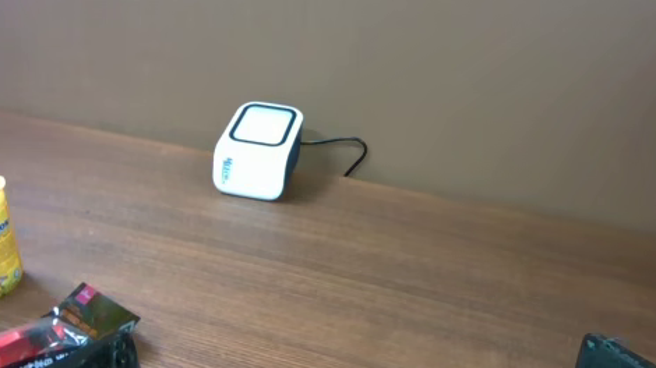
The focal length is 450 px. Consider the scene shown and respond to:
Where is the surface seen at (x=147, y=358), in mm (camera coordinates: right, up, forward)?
(-127, -124, 327)

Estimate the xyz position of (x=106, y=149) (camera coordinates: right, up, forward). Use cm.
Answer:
(-30.9, 4.8, 65.6)

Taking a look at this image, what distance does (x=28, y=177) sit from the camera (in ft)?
1.842

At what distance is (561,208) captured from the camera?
604mm

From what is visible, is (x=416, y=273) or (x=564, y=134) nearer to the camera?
(x=416, y=273)

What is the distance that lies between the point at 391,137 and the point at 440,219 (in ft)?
0.457

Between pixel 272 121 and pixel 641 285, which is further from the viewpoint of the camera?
pixel 272 121

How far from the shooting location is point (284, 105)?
652 millimetres

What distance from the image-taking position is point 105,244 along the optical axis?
1.472 ft

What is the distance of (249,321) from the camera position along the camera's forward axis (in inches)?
14.55

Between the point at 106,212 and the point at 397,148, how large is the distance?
369mm

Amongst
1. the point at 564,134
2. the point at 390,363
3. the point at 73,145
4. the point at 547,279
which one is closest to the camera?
the point at 390,363

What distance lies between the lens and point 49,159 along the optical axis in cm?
61.1

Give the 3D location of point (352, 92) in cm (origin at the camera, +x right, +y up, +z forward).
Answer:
(3.5, 12.4, 61.9)

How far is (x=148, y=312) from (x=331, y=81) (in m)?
0.379

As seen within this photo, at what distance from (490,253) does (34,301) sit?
433 millimetres

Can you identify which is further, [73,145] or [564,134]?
[73,145]

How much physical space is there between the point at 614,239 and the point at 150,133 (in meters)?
0.684

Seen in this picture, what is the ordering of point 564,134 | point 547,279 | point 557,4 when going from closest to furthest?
1. point 547,279
2. point 557,4
3. point 564,134

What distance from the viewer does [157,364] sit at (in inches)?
12.74

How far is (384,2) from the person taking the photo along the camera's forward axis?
22.09 inches

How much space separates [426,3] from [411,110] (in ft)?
0.446

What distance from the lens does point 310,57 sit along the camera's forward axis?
61.4 centimetres
